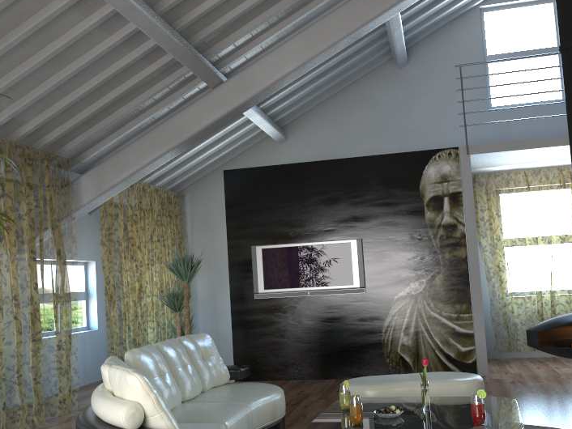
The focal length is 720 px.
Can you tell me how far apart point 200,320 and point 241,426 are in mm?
6260

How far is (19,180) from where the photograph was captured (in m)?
10.4

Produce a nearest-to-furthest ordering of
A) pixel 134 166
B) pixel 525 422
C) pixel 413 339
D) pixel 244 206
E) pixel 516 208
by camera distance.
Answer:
1. pixel 525 422
2. pixel 134 166
3. pixel 413 339
4. pixel 244 206
5. pixel 516 208

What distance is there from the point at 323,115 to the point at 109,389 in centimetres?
726

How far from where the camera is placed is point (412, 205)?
8.42 metres

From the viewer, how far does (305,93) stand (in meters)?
9.90

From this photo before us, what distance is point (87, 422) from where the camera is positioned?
3.51 meters

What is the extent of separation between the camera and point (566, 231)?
530 inches

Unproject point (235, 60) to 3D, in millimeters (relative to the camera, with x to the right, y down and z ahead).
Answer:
(-533, -1620, 7544)

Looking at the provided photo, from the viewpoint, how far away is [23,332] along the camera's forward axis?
10.3 meters

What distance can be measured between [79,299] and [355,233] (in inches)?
149

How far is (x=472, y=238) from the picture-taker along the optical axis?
8.25 m

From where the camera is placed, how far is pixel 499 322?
1423cm

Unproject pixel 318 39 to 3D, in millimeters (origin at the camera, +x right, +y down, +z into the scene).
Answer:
(314, -1737, 7161)

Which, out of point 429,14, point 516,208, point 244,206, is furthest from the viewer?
point 516,208

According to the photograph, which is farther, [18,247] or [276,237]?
[18,247]

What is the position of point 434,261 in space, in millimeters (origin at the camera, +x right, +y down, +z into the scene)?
(1700, 544, 8319)

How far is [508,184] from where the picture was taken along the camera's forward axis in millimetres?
14056

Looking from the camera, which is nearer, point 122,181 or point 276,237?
point 122,181

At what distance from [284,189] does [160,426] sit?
5633 millimetres

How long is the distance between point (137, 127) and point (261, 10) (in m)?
1.99

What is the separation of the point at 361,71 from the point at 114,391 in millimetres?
7620
